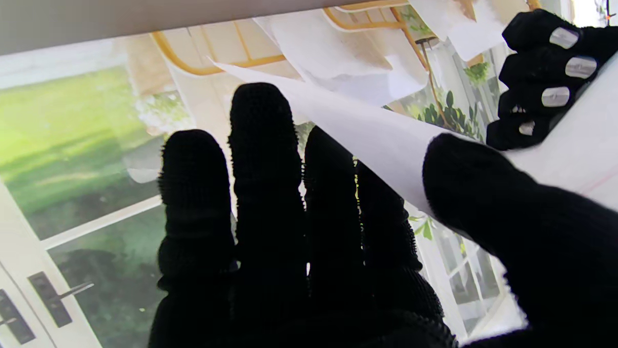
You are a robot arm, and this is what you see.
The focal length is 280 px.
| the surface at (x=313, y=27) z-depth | 20 inches |
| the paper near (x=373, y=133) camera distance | 4 inches |
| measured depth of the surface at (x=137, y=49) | 15 inches |
